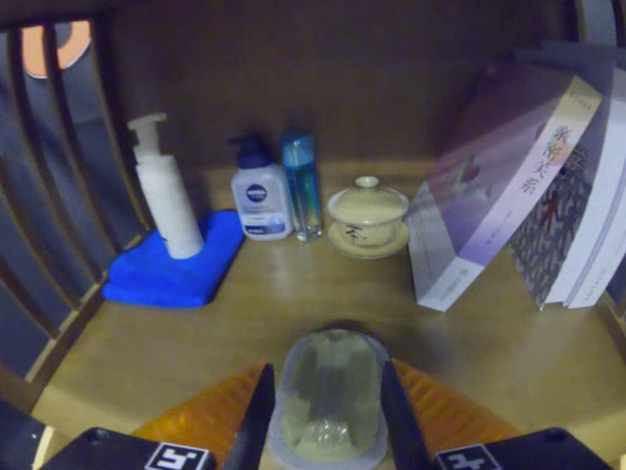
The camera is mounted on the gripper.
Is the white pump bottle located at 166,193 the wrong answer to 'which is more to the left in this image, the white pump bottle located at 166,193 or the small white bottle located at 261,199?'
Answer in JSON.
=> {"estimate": "no"}
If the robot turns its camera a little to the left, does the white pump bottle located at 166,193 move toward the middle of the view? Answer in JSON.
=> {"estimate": "yes"}
